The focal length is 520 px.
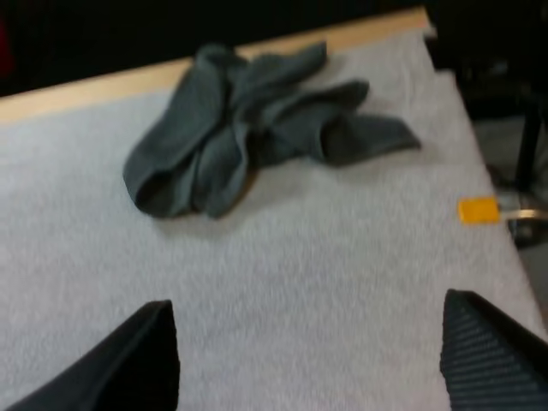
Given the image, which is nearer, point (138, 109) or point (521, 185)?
point (138, 109)

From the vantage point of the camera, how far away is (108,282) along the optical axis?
0.540 metres

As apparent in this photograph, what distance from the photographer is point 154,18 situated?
1179mm

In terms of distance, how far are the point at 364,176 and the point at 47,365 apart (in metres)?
0.362

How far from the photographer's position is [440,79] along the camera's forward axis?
616 mm

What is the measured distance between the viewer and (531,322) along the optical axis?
0.424 m

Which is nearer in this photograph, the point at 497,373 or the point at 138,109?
the point at 497,373

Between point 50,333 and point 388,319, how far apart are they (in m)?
0.326

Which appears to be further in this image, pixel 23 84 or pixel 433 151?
pixel 23 84

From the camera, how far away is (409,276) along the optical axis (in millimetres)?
470

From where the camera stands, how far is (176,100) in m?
0.648

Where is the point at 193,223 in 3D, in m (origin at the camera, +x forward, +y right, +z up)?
(0.564, -0.093, -0.010)

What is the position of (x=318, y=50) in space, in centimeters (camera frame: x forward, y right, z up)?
(66.5, 4.8, 20.8)

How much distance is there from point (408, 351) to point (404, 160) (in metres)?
0.213

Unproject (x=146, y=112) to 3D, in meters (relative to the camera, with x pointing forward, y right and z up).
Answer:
(0.701, -0.179, 0.135)

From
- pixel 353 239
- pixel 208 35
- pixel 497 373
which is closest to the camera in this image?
pixel 497 373

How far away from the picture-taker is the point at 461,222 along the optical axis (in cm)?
49.5

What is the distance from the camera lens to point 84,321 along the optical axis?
51.6 cm

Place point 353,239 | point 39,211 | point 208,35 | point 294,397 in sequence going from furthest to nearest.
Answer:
point 208,35
point 39,211
point 353,239
point 294,397

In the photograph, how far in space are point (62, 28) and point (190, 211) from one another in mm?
875

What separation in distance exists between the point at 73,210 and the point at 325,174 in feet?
0.987

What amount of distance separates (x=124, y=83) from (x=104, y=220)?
0.825ft

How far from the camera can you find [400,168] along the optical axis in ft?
1.802
